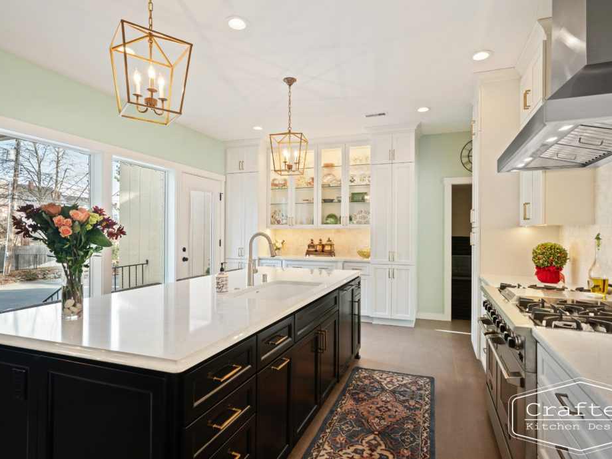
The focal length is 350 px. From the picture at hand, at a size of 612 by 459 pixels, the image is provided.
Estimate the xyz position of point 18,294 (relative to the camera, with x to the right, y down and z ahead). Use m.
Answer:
(-2.58, 0.59, 3.17)

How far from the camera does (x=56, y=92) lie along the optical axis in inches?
130

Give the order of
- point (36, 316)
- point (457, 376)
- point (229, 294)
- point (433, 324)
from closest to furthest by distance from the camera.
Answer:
point (36, 316) < point (229, 294) < point (457, 376) < point (433, 324)

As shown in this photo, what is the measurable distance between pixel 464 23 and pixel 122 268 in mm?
4445

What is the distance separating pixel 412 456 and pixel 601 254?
186cm

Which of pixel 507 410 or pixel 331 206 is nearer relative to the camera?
pixel 507 410

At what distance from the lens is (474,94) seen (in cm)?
354

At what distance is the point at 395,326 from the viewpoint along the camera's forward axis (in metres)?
4.88

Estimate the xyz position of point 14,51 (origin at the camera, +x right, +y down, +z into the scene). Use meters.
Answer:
(-2.41, -1.47, 2.91)

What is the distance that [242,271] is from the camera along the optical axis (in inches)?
140

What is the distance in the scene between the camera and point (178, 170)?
4.78 m

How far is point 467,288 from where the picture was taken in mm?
5288

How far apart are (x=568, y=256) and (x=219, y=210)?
4613 millimetres

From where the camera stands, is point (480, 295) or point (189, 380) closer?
point (189, 380)

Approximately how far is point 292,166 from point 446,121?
98.7 inches

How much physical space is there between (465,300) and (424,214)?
149cm

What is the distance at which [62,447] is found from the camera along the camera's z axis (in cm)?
129

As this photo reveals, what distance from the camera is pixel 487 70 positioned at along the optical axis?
3133 millimetres

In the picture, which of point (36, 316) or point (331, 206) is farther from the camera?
point (331, 206)

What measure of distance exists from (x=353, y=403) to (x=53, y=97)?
379cm

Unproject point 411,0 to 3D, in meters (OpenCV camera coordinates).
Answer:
(0.68, -1.48, 2.22)

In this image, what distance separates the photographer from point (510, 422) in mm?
1674

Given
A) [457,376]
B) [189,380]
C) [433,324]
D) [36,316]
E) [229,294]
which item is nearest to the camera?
[189,380]
